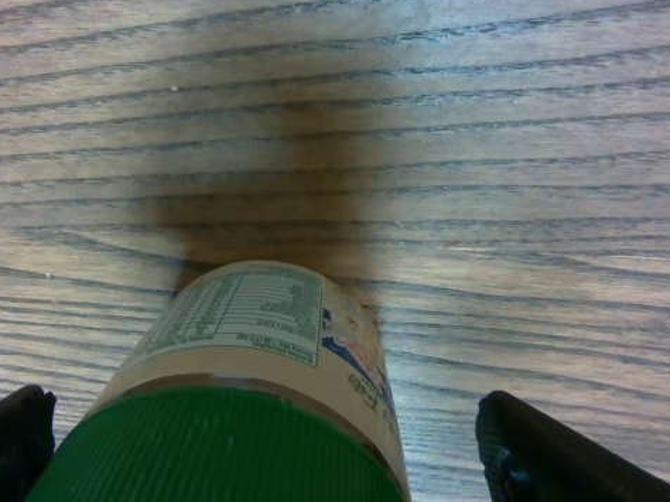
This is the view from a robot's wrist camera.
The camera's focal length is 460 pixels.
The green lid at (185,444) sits 1.4 inches from the gripper's fingertips.
